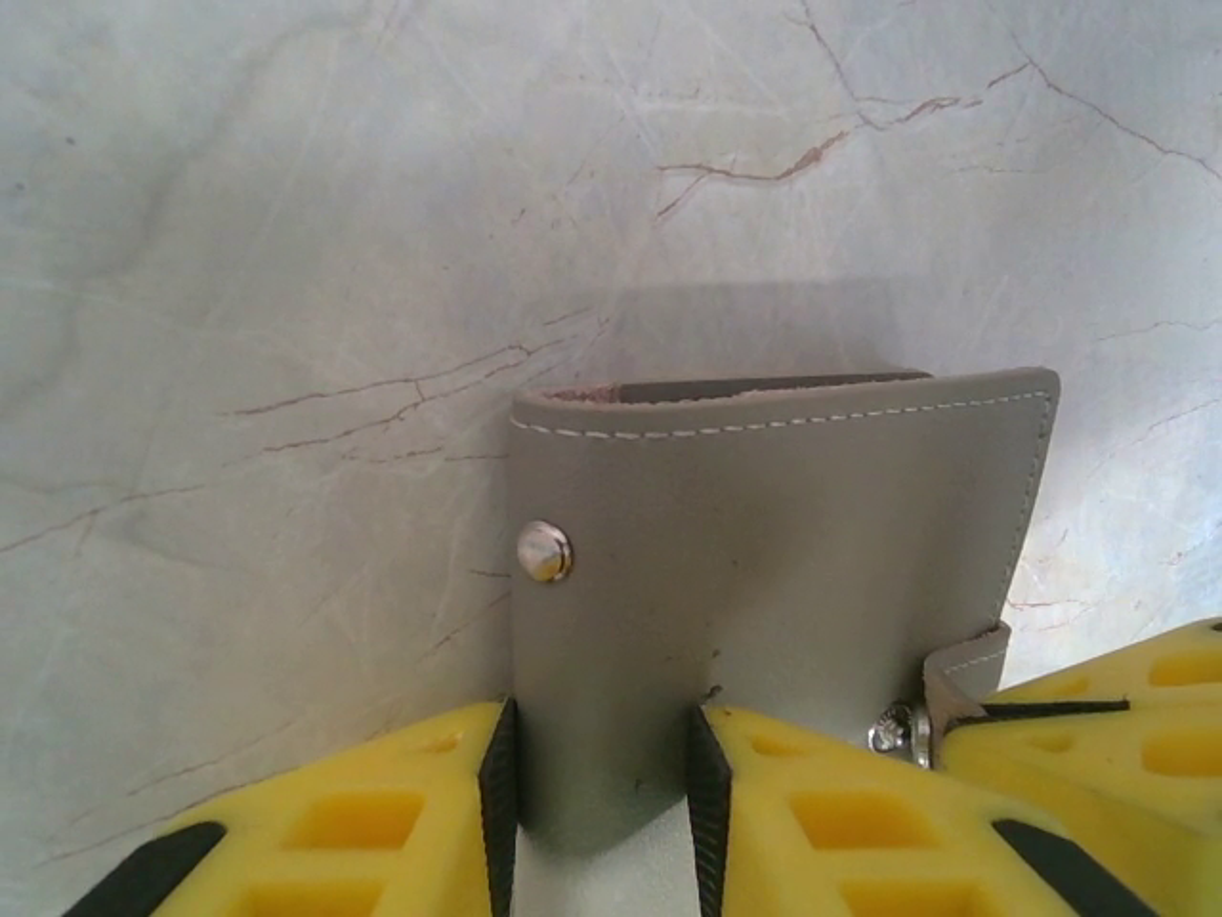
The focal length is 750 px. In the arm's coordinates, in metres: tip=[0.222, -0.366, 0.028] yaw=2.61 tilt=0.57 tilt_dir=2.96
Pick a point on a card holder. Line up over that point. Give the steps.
Card holder: at (785, 574)
Spot straight below the gripper: (606, 744)
Gap right in the picture ≈ 0.021 m
Gap up in the picture ≈ 0.020 m
Picture right, in the arm's axes = (cos(yaw), sin(yaw)) = (cos(2.61), sin(2.61)) = (-0.862, 0.507)
Picture up, in the arm's axes = (-sin(yaw), cos(yaw)) = (-0.507, -0.862)
Move = gap right × picture right + gap up × picture up = 0.021 × (-0.862, 0.507) + 0.020 × (-0.507, -0.862) = (-0.028, -0.007) m
Goal = tip + move = (0.222, -0.366) + (-0.028, -0.007) = (0.194, -0.373) m
Length of the move = √((-0.028)² + (-0.007)²) = 0.029 m
Lined up already (within 0.02 m)? 0.029 ≥ 0.02, so no
